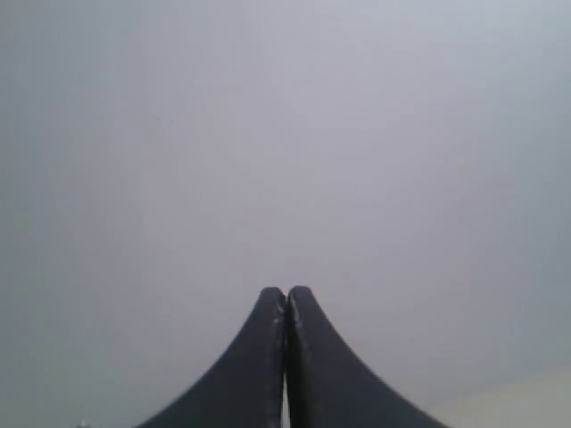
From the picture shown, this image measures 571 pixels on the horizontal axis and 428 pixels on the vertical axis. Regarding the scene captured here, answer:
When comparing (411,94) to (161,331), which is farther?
(161,331)

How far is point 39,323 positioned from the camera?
0.690 m

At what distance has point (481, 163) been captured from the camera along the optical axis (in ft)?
2.073

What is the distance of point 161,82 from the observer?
2.050 ft

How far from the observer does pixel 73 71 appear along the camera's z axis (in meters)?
0.623

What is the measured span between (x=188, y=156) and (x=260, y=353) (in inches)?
22.73

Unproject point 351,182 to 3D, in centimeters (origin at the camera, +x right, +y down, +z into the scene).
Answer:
(10.0, -2.1, 64.5)

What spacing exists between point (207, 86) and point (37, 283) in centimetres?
39.8

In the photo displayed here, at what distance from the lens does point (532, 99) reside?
61.6cm

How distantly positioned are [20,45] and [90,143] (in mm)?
154

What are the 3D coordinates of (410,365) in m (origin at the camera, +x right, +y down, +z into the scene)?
(0.190, 0.252, 0.664)

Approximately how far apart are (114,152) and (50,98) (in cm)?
11.8

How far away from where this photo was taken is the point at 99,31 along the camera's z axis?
593mm

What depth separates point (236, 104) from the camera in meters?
0.630

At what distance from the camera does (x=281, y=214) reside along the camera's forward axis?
654 millimetres

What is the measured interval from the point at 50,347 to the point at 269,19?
0.601 m

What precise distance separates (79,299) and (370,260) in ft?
1.473

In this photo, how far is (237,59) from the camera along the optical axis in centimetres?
62.2

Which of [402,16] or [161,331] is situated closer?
[402,16]

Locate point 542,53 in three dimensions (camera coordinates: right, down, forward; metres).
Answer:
(0.355, -0.196, 0.609)
